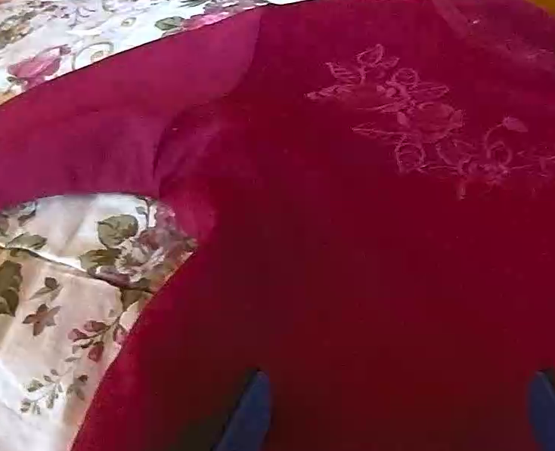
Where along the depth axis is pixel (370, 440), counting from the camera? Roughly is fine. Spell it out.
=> Twelve centimetres
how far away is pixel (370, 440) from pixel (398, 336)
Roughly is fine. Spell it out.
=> Three centimetres
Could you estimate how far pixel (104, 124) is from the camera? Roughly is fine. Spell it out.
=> Twenty centimetres
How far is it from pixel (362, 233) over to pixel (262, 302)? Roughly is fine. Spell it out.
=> Four centimetres
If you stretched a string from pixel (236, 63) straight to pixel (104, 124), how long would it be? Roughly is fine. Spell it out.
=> Eight centimetres
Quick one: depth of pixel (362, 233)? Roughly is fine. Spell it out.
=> Sixteen centimetres
